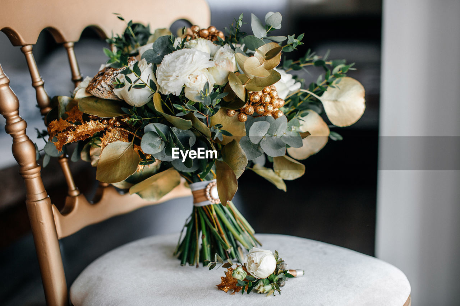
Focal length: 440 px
Between the chair seat cushion at pixel column 198, row 284 and the green stem bundle at pixel column 215, row 235, the distance is 2.8 inches.
The chair seat cushion is at a depth of 21.1 inches.
The white rose at pixel column 184, row 72 appears at a camera distance of 17.9 inches.
